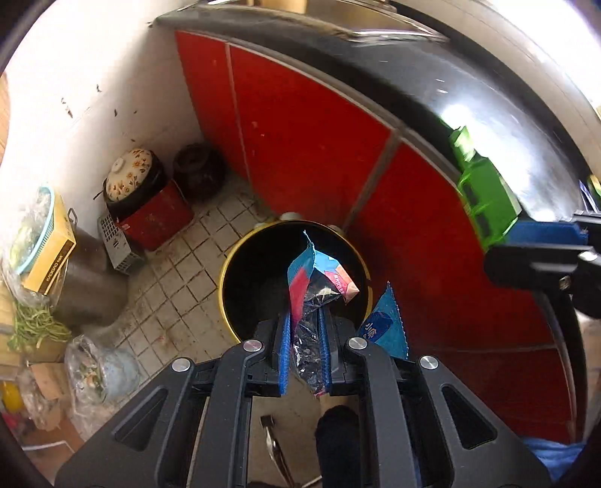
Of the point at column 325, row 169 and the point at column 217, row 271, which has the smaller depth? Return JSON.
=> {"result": "point at column 325, row 169"}
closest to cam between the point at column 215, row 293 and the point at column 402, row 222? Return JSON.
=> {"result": "point at column 402, row 222"}
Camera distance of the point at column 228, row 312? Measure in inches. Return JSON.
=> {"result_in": 13.5}
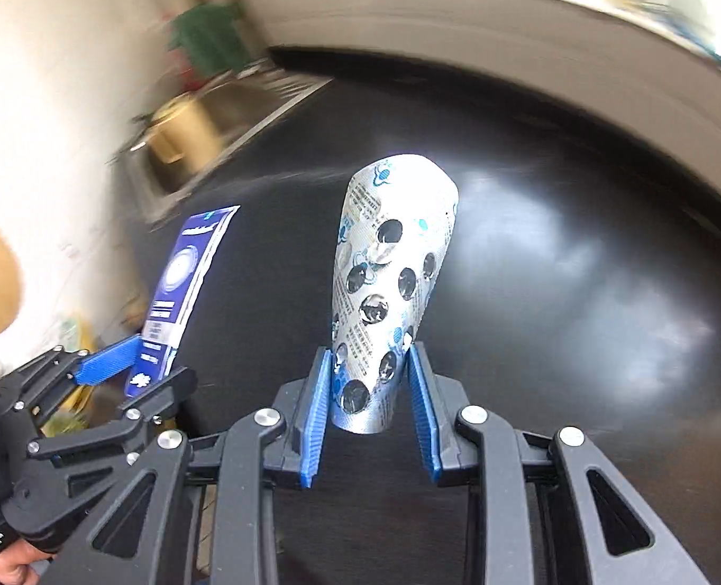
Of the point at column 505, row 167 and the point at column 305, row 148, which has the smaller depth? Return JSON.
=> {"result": "point at column 505, row 167"}
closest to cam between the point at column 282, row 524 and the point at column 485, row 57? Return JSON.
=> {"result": "point at column 282, row 524"}
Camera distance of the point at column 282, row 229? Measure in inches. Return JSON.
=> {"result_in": 13.9}
